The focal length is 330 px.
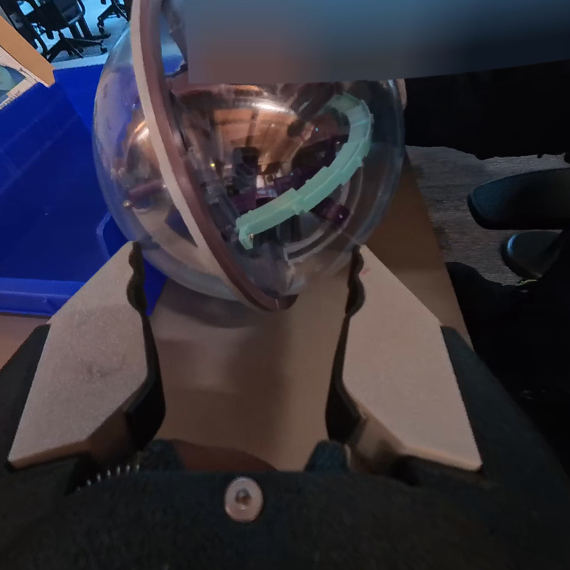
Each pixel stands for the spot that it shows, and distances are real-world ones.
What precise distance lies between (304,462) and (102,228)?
17.6cm

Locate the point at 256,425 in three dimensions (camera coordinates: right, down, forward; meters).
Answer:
(-0.020, 0.087, 0.206)

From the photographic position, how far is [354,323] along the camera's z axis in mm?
92

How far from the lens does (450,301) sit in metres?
0.252

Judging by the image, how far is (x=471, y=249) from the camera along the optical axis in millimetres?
1263

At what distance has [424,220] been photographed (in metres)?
0.302

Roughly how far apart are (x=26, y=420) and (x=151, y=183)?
0.261 feet

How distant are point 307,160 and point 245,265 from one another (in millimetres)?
45

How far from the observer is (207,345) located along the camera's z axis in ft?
0.788

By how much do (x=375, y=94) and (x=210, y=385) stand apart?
0.191 metres

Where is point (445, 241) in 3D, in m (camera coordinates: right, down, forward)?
(0.584, -0.166, 1.294)

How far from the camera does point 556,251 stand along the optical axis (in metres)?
1.174

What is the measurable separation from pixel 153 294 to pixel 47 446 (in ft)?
0.685

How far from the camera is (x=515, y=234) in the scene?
124.9 centimetres

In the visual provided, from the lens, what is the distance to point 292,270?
12.8 cm

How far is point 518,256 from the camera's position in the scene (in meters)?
1.195

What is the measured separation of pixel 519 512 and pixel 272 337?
7.47 inches

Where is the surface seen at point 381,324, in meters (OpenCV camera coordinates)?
(0.025, 0.010, 0.092)
